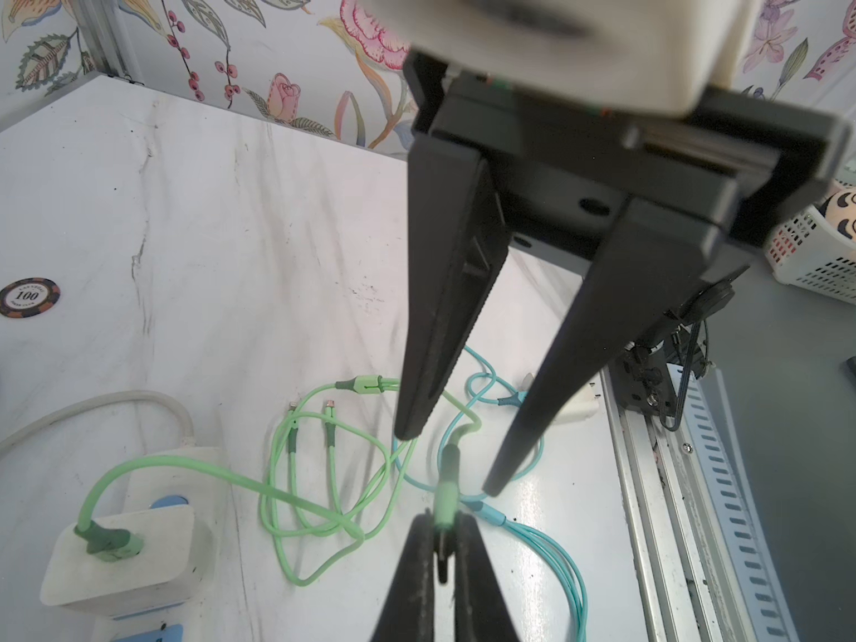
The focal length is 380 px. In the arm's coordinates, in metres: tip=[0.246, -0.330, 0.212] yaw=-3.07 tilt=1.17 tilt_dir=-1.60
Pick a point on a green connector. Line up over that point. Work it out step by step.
Green connector: at (447, 503)
Going straight down, the gripper lands at: (381, 612)
Offset right in the picture ≈ 0.000 m
Offset up in the picture ≈ 0.007 m
Picture right, in the arm's axes = (cos(yaw), sin(yaw)) = (cos(-3.07), sin(-3.07)) = (-0.997, -0.072)
Picture up, in the arm's axes = (-sin(yaw), cos(yaw)) = (0.072, -0.997)
Move = offset right × picture right + offset up × picture up = 0.000 × (-0.997, -0.072) + 0.007 × (0.072, -0.997) = (0.001, -0.007) m
New position = tip + move = (0.246, -0.330) + (0.001, -0.007) = (0.247, -0.337) m
Distance to move = √(0.001² + (-0.007)²) = 0.007 m
Lined up already (within 0.02 m)? 0.007 < 0.02, so yes
